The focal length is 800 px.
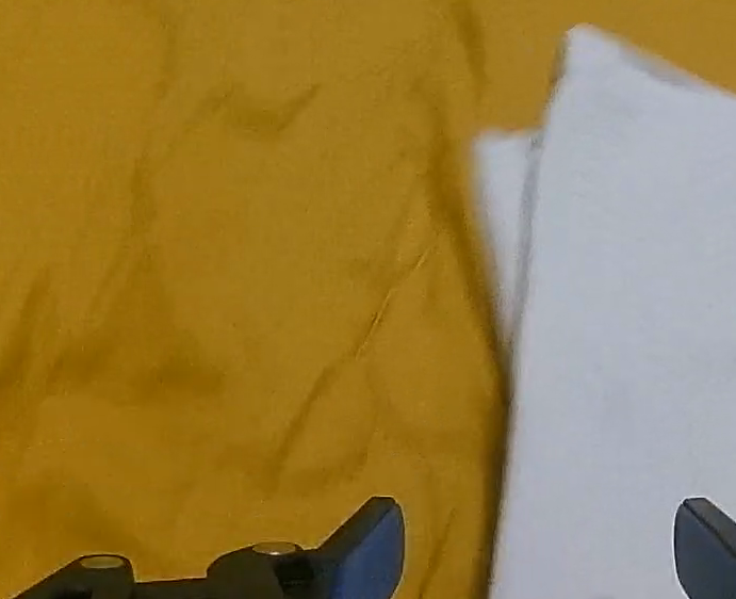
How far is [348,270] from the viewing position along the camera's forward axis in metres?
0.26

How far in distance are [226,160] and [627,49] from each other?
207 millimetres

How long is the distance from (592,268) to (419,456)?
0.297 feet

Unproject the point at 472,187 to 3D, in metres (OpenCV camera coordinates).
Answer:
(0.038, -0.042, 0.291)

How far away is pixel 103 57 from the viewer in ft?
0.95

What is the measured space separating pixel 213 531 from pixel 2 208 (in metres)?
0.13

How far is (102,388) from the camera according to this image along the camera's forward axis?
0.22 m

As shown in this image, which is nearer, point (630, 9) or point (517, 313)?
point (517, 313)

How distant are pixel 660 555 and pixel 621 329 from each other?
0.08 m

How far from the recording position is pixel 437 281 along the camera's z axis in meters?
0.27

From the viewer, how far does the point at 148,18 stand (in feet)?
1.00

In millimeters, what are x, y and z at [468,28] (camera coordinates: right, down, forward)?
(42, -124, 350)

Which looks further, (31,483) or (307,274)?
(307,274)

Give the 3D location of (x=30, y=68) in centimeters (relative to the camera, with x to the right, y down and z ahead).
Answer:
(-13.3, -8.7, 28.0)

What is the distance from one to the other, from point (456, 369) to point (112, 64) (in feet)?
0.57

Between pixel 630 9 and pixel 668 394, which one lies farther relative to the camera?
pixel 630 9

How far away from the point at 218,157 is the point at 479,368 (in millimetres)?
115

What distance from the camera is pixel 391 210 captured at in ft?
0.92

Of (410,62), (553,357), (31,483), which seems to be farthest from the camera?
(410,62)

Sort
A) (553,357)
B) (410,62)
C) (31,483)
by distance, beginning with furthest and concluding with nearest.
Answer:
(410,62) > (553,357) > (31,483)

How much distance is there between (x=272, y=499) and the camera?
20.9 cm

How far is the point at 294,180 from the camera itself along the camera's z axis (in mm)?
275

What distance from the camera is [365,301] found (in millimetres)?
257
